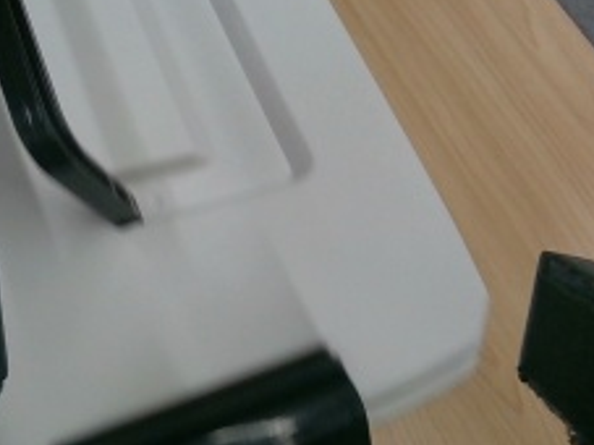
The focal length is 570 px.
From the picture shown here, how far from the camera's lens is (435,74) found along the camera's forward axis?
400mm

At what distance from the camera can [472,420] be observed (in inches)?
11.97

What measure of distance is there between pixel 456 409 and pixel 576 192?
0.565 ft

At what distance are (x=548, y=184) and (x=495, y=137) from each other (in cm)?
4.3

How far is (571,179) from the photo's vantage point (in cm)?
39.4

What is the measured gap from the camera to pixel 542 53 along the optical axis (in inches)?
17.24

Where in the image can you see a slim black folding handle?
(37, 98)

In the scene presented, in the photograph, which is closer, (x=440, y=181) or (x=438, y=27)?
(x=440, y=181)

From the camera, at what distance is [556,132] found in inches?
16.05

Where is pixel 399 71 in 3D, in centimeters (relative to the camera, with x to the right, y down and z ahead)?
(6.5, -9.9, 39.2)

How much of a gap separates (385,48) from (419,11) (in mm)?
48

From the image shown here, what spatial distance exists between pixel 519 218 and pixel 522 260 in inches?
1.10

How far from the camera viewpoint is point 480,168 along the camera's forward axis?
0.376 meters

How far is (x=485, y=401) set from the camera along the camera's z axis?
310 mm

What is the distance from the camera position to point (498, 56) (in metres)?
0.424

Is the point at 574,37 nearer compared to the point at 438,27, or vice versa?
the point at 438,27

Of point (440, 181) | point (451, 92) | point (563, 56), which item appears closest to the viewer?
point (440, 181)

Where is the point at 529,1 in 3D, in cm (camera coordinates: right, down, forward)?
(17.1, -16.5, 45.9)
